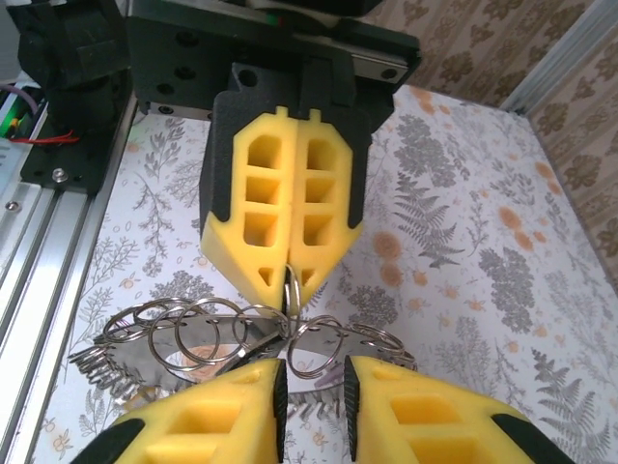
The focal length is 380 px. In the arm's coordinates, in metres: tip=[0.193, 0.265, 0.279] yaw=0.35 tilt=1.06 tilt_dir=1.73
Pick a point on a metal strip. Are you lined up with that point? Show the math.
Metal strip: at (52, 342)
Where the gripper would land if it went straight down: (206, 450)
Offset right in the image: about -0.135 m
Offset up in the image: about 0.076 m
Image right, in the arm's axes = (cos(yaw), sin(yaw)) = (cos(0.35), sin(0.35)) = (0.939, 0.343)
Image up, in the arm's axes = (-sin(yaw), cos(yaw)) = (-0.343, 0.939)
Move = offset right * image right + offset up * image up = -0.135 * (0.939, 0.343) + 0.076 * (-0.343, 0.939) = (-0.153, 0.025) m
New position = tip + move = (0.193, 0.265) + (-0.153, 0.025) = (0.040, 0.290) m
Distance to move = sqrt((-0.153)^2 + 0.025^2) = 0.155 m
Lined up (within 0.02 m)? 0.155 >= 0.02, so no
